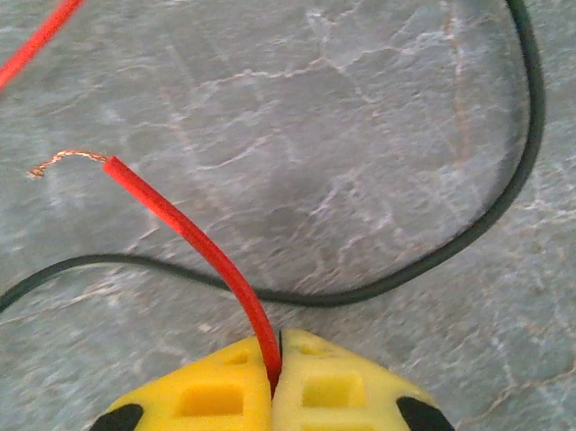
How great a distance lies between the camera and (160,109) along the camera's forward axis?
0.100 m

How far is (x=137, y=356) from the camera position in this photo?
9.9 cm

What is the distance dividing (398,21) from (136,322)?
3.93 inches

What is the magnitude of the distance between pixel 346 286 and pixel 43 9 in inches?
4.14

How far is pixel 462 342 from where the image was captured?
99 millimetres

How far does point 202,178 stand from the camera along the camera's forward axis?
0.099 m

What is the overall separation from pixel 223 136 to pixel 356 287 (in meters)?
0.050

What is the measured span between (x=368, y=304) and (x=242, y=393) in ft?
0.136

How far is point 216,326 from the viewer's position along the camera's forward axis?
9.9 cm

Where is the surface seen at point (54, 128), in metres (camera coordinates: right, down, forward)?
(-0.060, -0.022, 0.100)

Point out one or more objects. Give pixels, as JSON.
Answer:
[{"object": "red cable", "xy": [189, 230]}, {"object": "black cable", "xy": [454, 251]}]

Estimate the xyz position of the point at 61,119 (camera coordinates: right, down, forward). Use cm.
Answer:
(-5.8, -2.4, 10.0)

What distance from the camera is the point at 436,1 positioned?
0.328 feet

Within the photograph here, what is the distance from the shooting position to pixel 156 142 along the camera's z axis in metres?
0.100

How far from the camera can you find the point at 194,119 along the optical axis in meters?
0.100
